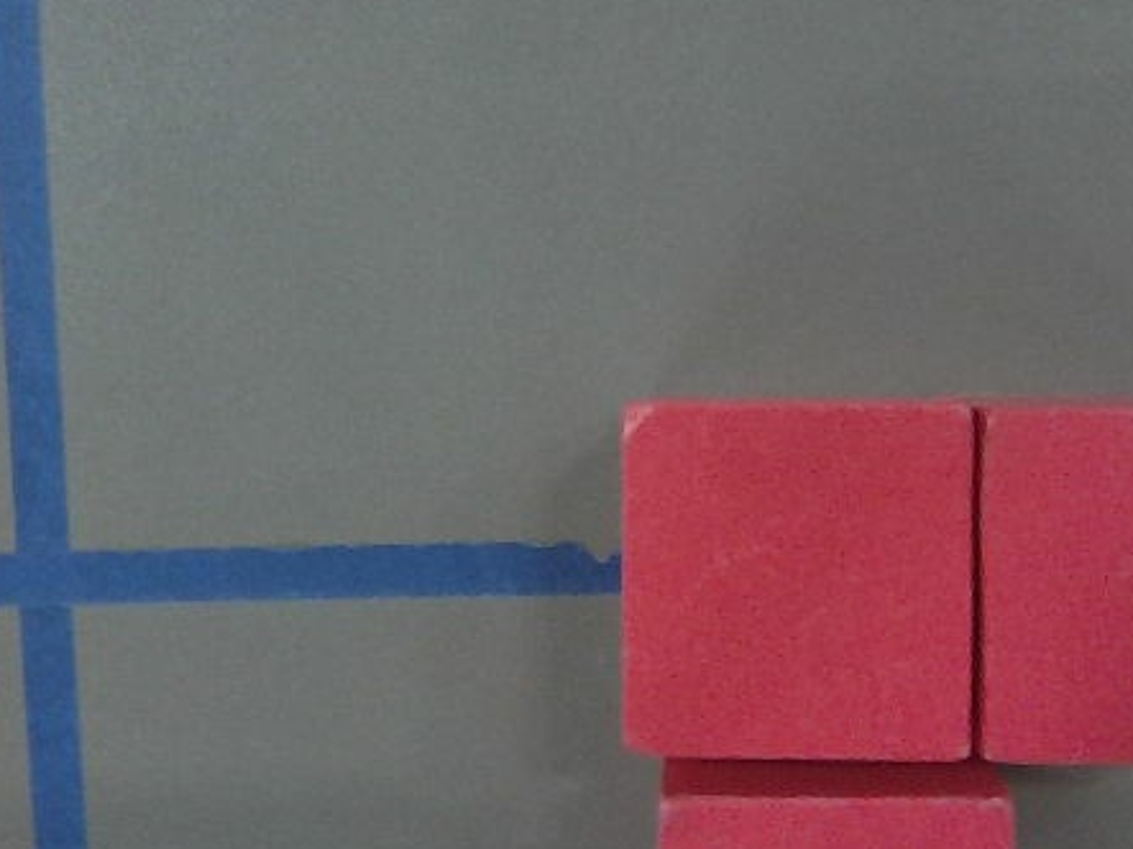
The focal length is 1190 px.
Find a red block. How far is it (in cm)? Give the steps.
Pixel: (796, 533)
Edges: (799, 402), (799, 758)
Apparent span = 758 − 402 = 356 px
True span ≈ 5.0 cm
Depth = focal length × true span / apparent span = 1190 × 5.0 / 356 = 16.7 cm
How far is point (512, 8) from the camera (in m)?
0.215
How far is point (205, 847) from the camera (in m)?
0.222
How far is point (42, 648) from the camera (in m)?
0.221
